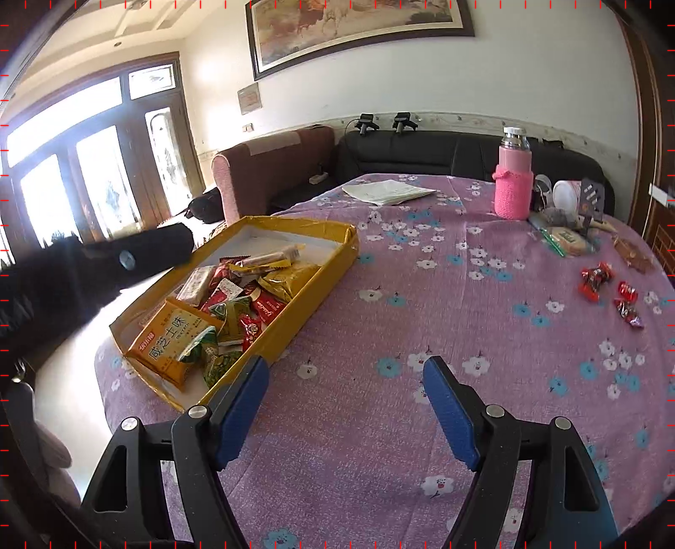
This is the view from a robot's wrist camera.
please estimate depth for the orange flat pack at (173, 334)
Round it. Approx. 23 cm.
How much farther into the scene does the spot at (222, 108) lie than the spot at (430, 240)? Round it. Approx. 172 cm.
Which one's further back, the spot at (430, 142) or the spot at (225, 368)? The spot at (430, 142).
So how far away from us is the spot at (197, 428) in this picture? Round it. Approx. 6 cm.
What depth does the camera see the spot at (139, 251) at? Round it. Approx. 7 cm.
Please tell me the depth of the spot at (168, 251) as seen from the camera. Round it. Approx. 8 cm.
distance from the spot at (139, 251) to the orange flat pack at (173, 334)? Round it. Approx. 21 cm.
